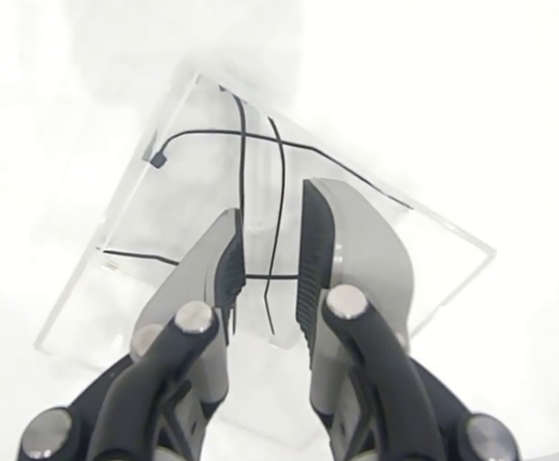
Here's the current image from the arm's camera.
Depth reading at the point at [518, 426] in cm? 21.4
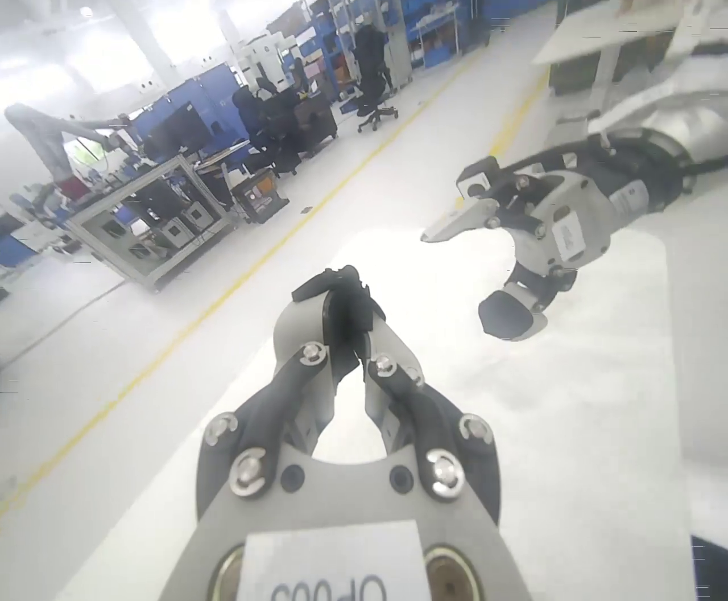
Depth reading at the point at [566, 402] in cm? 29.4
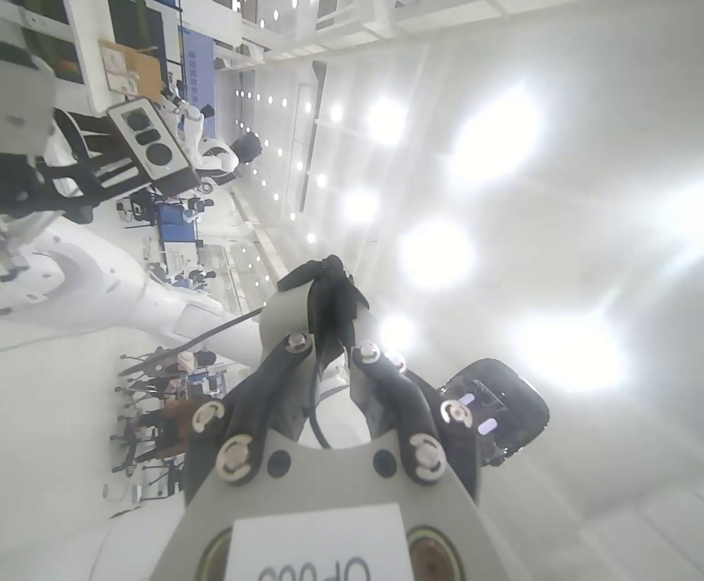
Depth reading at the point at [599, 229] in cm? 367.8
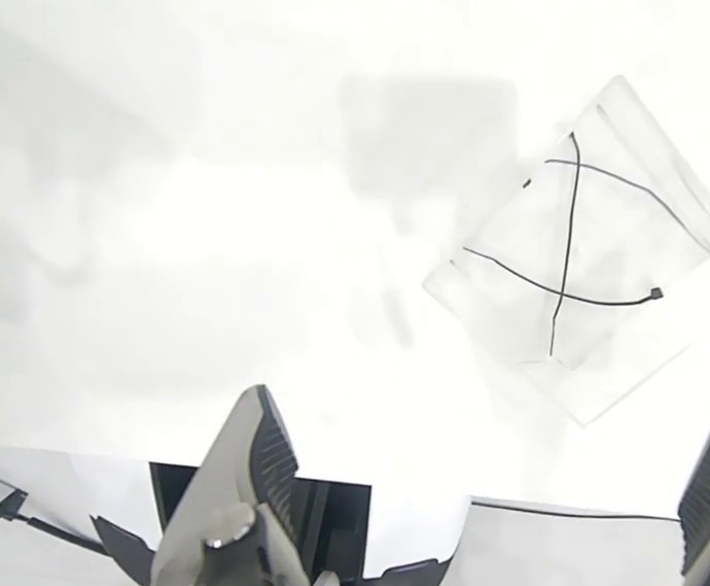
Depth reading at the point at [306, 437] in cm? 25.8
